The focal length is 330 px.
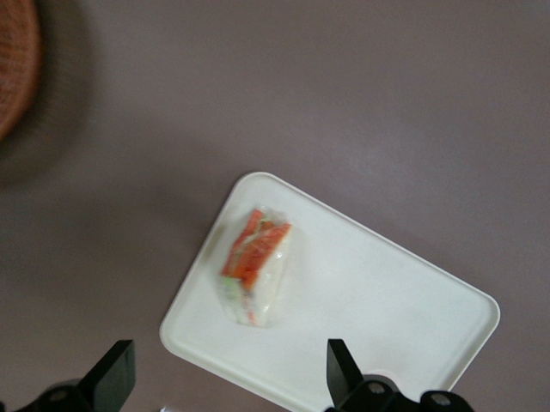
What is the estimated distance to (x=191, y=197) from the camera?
0.407 meters

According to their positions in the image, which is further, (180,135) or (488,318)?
(488,318)

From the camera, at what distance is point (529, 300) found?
1.399ft

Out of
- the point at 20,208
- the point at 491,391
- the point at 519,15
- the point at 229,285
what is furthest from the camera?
the point at 491,391

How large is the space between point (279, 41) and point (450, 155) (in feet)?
0.792

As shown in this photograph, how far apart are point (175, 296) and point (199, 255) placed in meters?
0.066

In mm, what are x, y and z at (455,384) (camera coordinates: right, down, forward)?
(240, 236, 446)

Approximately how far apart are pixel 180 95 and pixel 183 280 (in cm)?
22.6

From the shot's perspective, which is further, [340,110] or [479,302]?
[479,302]

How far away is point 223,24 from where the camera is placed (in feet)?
1.225

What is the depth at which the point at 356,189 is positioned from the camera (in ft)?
1.325

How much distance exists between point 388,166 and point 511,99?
16.1 centimetres

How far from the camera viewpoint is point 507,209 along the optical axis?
407 mm

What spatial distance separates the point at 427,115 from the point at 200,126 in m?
0.267

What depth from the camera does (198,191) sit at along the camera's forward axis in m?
0.406

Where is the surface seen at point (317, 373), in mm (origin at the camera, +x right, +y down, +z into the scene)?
(54, 218, 443)

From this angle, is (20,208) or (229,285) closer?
(229,285)

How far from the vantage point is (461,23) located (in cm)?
37.3

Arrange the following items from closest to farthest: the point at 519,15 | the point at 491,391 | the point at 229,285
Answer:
the point at 229,285 → the point at 519,15 → the point at 491,391

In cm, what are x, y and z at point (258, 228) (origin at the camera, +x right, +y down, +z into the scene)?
(-2.2, 2.1, 38.2)

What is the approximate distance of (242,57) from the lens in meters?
0.380

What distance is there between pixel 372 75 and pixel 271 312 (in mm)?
312

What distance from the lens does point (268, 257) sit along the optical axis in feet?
1.122
